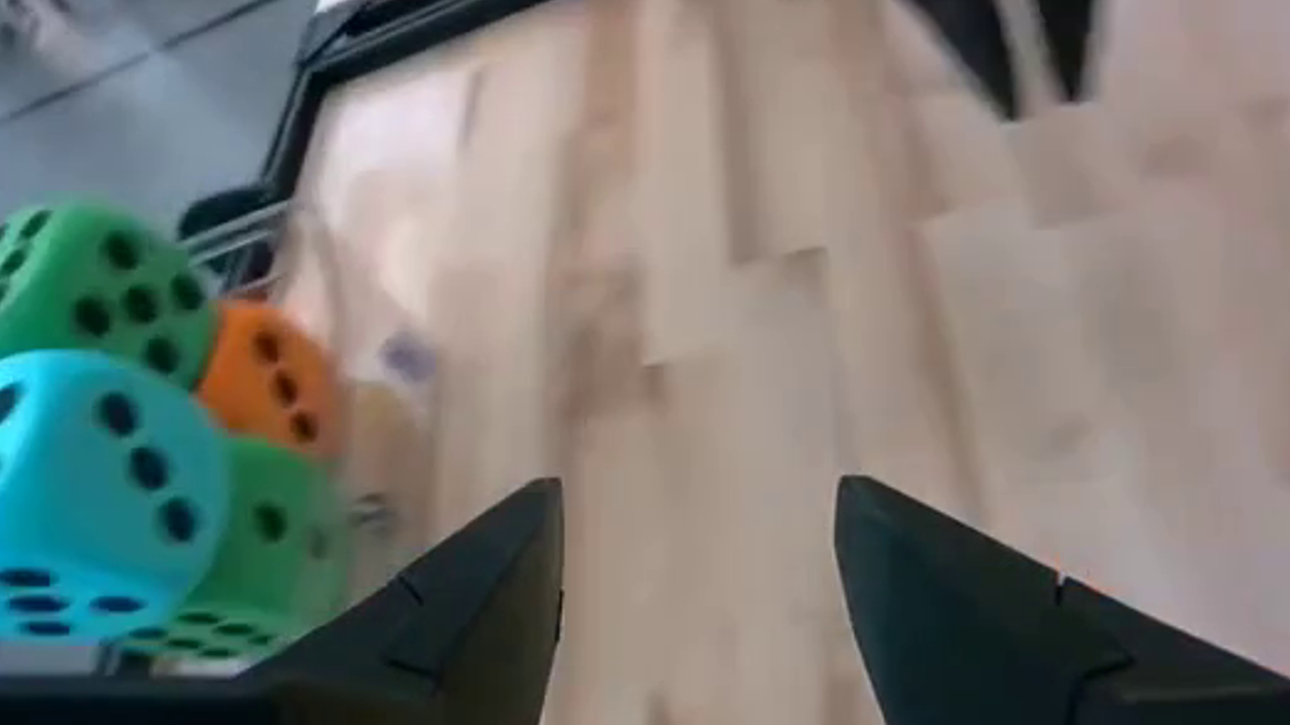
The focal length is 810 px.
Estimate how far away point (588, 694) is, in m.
0.31
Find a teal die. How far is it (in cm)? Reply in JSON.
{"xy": [43, 523], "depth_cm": 24.3}
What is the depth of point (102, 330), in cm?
32.8
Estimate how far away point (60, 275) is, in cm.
31.4
